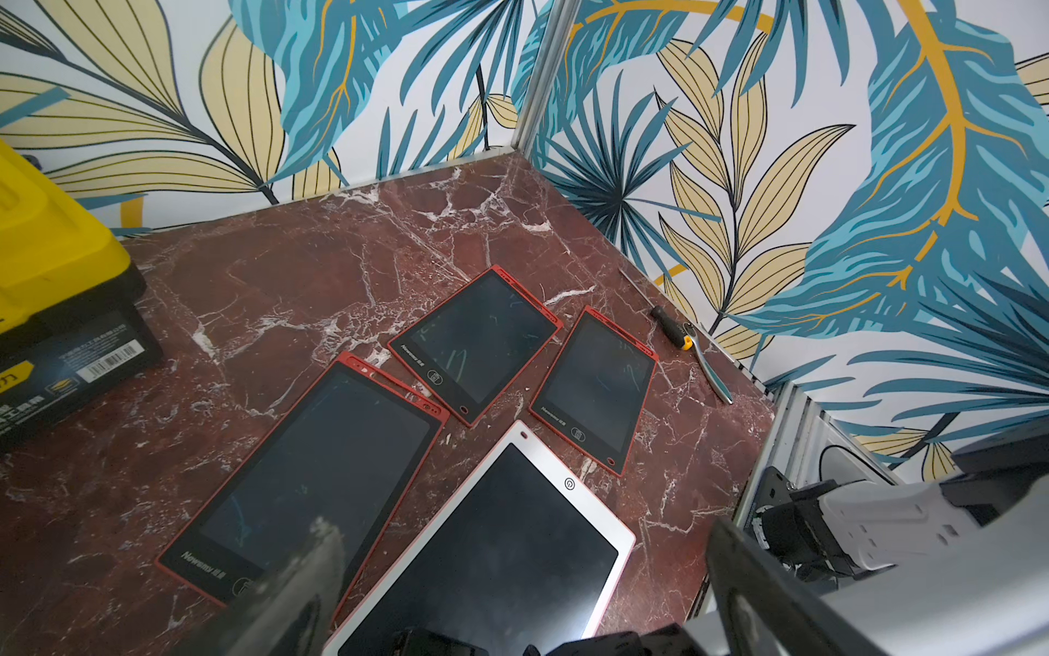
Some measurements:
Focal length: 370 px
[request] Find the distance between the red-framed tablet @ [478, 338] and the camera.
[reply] 508 mm.
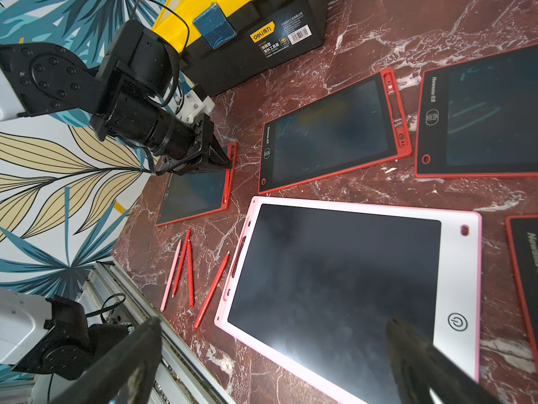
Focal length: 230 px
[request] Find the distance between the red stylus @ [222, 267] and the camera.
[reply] 359 mm.
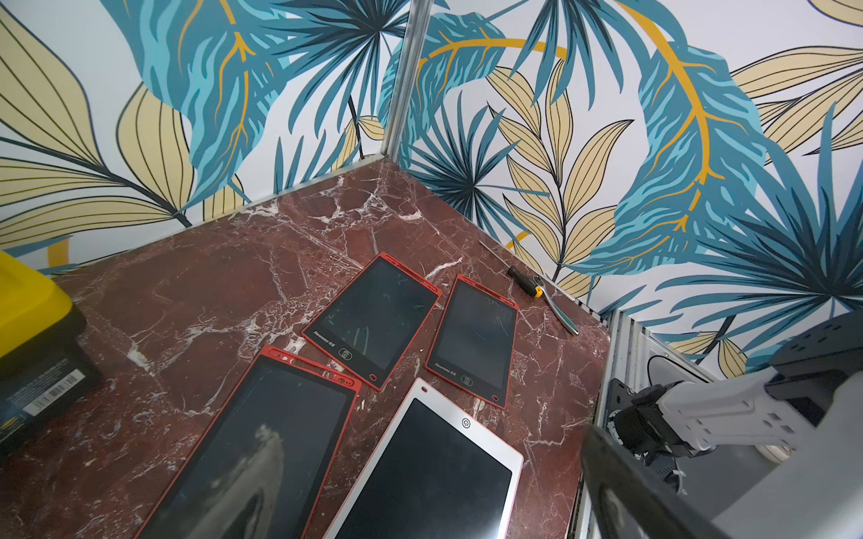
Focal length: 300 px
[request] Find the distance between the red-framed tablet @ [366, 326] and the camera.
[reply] 490 mm.
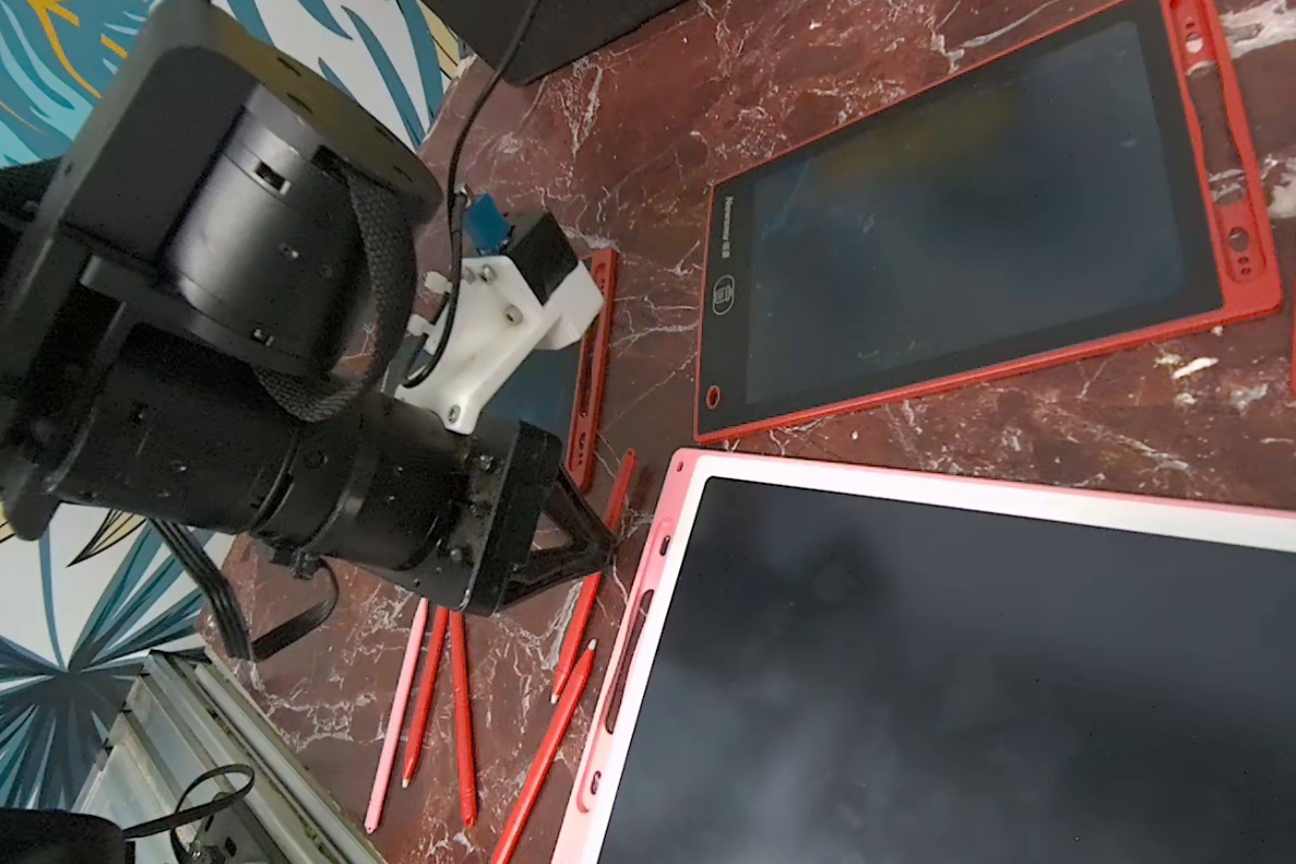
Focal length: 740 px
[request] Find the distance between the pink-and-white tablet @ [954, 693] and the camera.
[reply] 246 mm.
